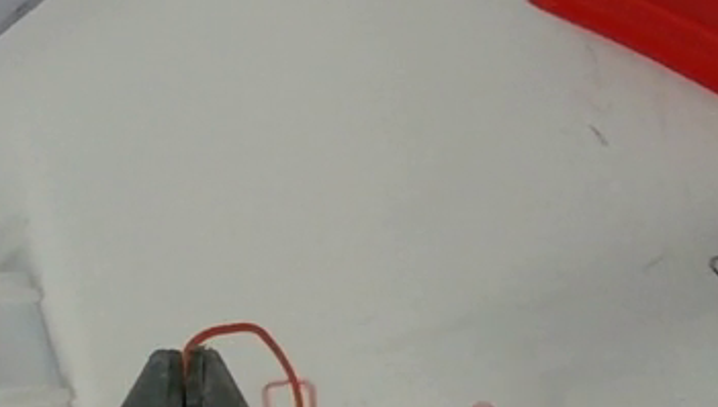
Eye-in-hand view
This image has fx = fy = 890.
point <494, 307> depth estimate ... 50 centimetres
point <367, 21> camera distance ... 56 centimetres
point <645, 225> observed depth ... 46 centimetres
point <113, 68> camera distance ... 68 centimetres
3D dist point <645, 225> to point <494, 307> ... 9 centimetres
